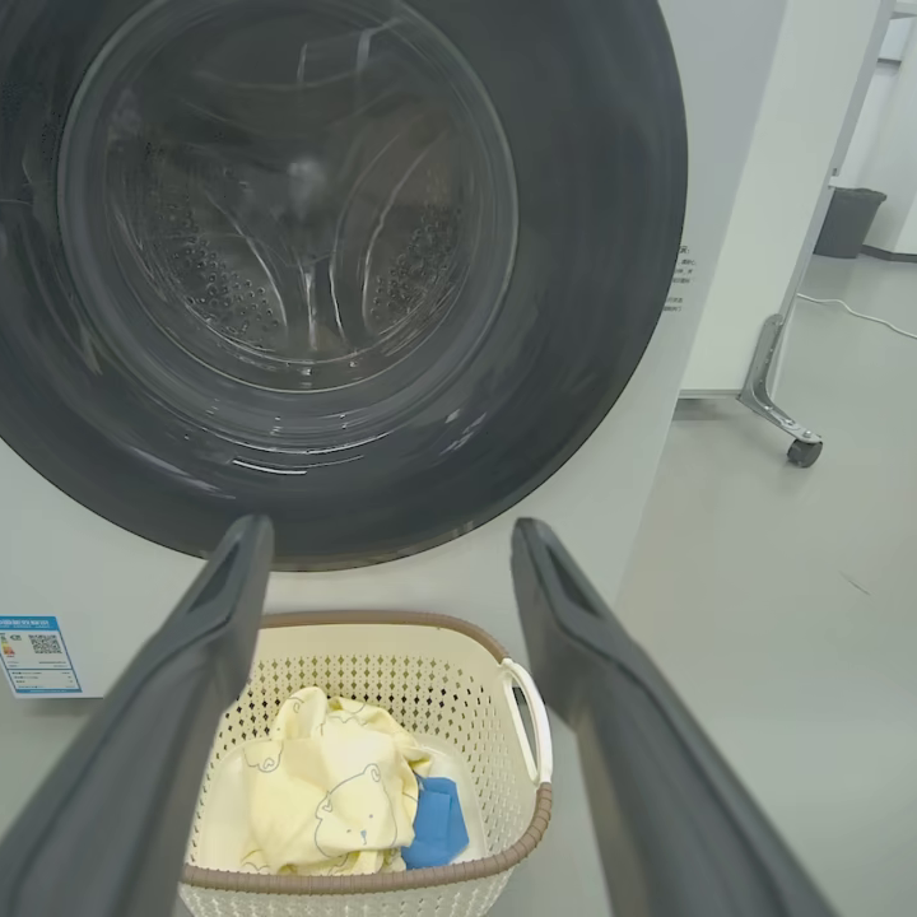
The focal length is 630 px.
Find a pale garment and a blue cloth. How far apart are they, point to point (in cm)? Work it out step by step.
Pale garment: pixel (340, 762), depth ≈ 46.4 cm
Blue cloth: pixel (442, 832), depth ≈ 50.4 cm
Offset in the image plane ≈ 11.1 cm
Depth offset = 50.4 - 46.4 = 4.0 cm
Distance = √(offset in the image plane² + depth offset²) = √(11.1² + 4.0²) = 11.8 cm
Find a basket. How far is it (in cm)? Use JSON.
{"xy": [408, 660], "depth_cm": 58.2}
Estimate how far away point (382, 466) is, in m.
0.465
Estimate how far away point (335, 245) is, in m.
0.460
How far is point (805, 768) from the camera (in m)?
0.603
